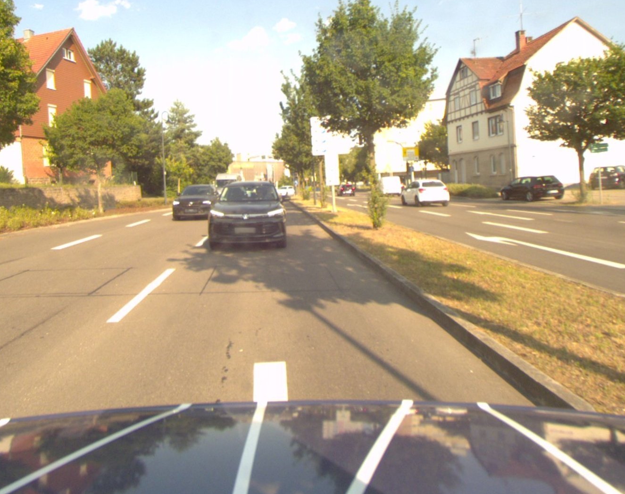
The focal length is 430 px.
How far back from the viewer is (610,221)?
15.7 m

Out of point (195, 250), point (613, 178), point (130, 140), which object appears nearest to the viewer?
point (195, 250)

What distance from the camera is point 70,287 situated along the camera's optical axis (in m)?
7.08

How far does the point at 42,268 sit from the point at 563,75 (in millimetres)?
22532

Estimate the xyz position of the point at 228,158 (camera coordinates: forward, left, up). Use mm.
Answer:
(46151, 9572, 9803)

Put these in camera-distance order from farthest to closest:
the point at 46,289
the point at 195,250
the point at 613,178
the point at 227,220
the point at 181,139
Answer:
the point at 181,139
the point at 613,178
the point at 195,250
the point at 227,220
the point at 46,289

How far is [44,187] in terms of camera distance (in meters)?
26.2

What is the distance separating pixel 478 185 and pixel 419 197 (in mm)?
11524

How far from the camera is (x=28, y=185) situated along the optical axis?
26308mm

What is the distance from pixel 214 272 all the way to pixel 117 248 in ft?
15.9

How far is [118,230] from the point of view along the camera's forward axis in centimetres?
1630

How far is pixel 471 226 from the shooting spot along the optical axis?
15148mm

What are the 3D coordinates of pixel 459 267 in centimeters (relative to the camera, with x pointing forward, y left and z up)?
(774, -241, -29)

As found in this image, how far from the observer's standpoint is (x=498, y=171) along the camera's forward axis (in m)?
35.0

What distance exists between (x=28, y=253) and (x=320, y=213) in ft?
41.2

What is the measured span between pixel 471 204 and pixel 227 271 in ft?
70.5

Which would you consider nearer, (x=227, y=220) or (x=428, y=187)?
(x=227, y=220)

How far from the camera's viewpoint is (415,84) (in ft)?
33.4

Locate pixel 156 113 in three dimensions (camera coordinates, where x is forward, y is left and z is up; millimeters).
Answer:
(39876, 15695, 13285)

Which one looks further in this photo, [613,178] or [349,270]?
[613,178]

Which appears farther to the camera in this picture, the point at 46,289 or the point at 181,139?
the point at 181,139

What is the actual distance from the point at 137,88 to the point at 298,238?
114ft

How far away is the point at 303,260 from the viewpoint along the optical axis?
9351mm
